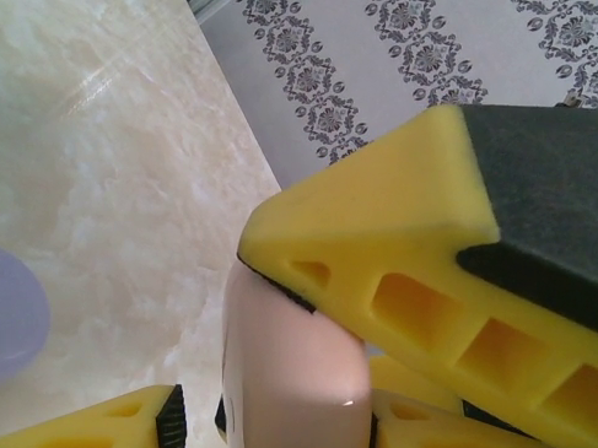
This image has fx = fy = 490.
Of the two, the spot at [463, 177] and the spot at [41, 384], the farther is the spot at [41, 384].
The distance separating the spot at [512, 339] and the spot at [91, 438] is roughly 6.0 cm.
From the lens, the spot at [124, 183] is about 28.7 cm away.
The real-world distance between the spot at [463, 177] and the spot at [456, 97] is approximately 54.3 cm.
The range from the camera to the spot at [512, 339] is 6.4 cm.
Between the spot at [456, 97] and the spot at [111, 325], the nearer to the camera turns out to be the spot at [111, 325].
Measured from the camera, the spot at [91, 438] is 6.7 cm away.
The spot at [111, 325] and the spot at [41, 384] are 4.9 cm apart.
